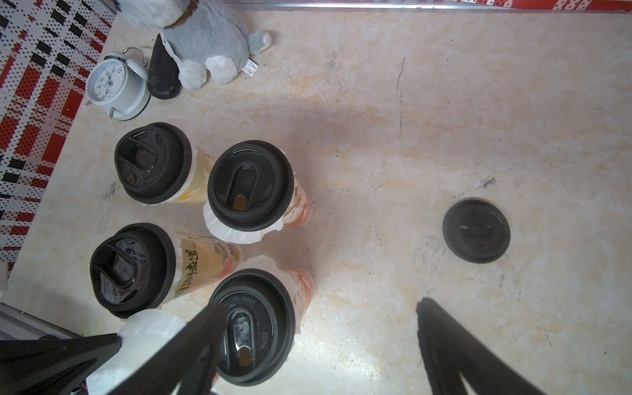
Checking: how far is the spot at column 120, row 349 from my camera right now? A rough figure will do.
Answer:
About 21 cm.
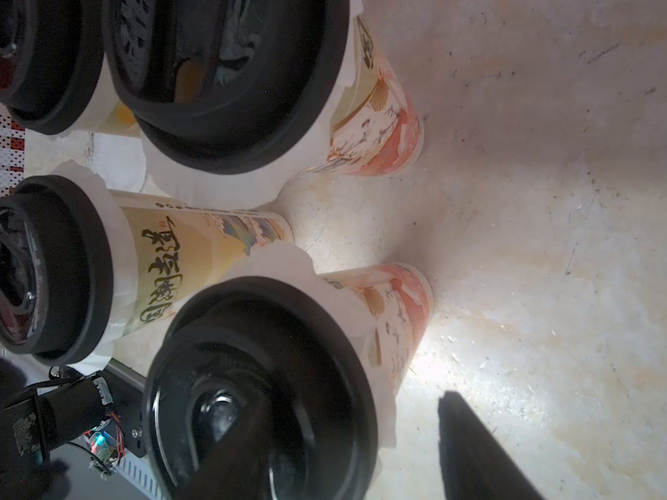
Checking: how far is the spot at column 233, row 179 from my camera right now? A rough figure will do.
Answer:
About 13 cm.
